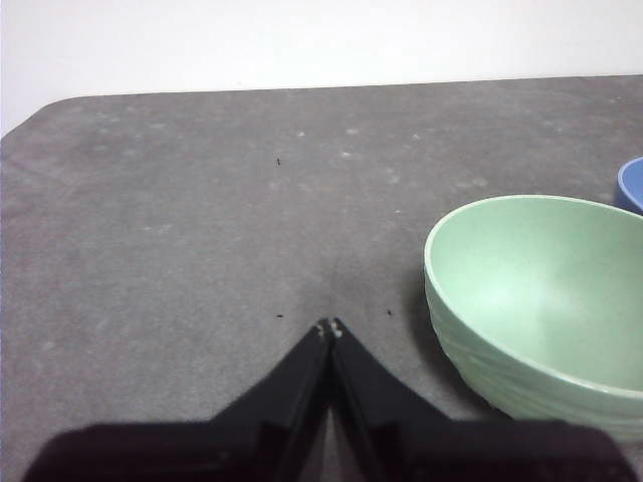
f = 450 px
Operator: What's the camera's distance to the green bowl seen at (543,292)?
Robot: about 0.295m
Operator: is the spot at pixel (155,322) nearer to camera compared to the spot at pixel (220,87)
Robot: yep
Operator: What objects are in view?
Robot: green bowl, blue object, dark gray surface, gripper
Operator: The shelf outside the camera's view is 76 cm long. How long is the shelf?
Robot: The shelf is 76 cm long.
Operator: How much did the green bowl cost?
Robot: I can't tell the green bowl's price from the photo.
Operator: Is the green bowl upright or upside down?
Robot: upright
